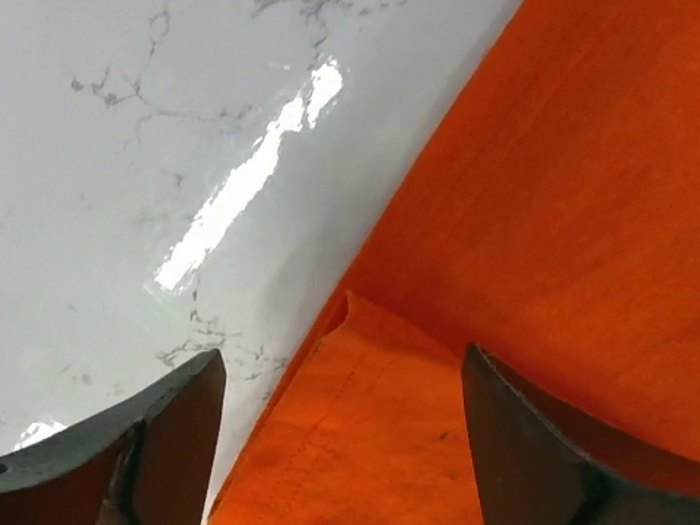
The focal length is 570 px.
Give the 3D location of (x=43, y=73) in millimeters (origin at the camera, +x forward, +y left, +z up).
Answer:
(160, 86, 52)

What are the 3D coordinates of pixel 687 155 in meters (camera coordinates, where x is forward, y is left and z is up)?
(0.151, -0.089, 0.028)

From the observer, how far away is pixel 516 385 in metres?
0.114

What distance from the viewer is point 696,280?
0.528ft

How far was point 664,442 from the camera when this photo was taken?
0.577ft

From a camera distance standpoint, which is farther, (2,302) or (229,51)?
(2,302)

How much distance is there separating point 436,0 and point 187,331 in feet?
0.390

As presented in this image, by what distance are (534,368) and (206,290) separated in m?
0.103

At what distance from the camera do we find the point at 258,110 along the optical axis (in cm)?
15.9

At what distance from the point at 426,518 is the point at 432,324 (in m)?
0.068

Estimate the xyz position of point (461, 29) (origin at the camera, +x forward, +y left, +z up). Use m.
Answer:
(0.149, -0.028, 0.059)

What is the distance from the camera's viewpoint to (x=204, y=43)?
155mm

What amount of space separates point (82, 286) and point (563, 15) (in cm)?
15.7

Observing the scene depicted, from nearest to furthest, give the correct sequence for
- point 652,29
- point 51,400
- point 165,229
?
1. point 652,29
2. point 165,229
3. point 51,400

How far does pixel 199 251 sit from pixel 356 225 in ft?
0.158

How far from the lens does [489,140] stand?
15.4 centimetres

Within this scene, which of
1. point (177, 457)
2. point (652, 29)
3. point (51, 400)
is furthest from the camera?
point (51, 400)

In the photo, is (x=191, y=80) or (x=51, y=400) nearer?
(x=191, y=80)

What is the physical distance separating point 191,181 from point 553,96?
101 mm

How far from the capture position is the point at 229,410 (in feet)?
0.613

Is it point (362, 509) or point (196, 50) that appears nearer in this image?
point (196, 50)

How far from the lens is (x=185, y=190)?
16.7 centimetres

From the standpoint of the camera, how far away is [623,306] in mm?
165
